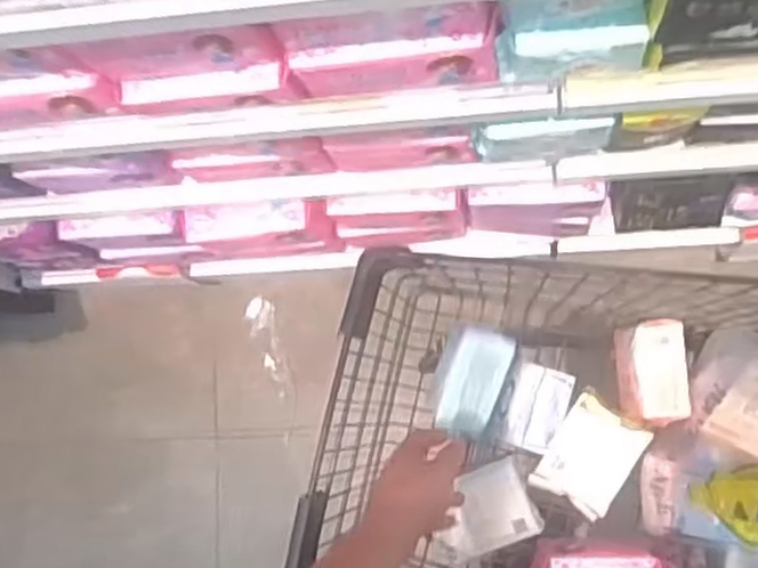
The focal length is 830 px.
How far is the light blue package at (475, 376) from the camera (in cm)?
93.2
